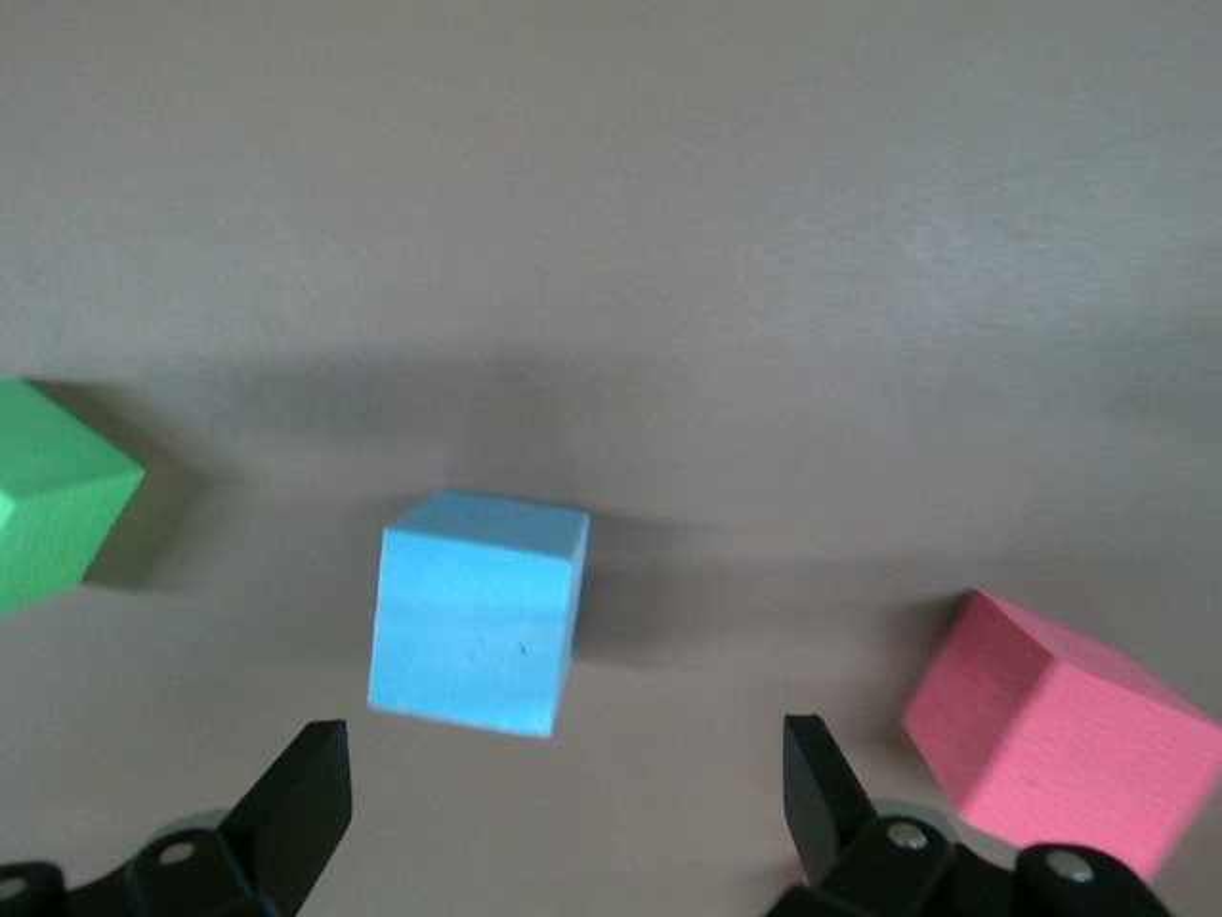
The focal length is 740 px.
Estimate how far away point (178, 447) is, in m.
0.286
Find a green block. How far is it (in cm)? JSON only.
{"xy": [65, 482], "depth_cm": 25.3}
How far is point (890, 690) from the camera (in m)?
0.284
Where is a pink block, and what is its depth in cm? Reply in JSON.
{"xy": [1054, 744], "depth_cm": 22.3}
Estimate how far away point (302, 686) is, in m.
0.297
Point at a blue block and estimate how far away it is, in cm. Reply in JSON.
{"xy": [482, 572], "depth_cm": 22.5}
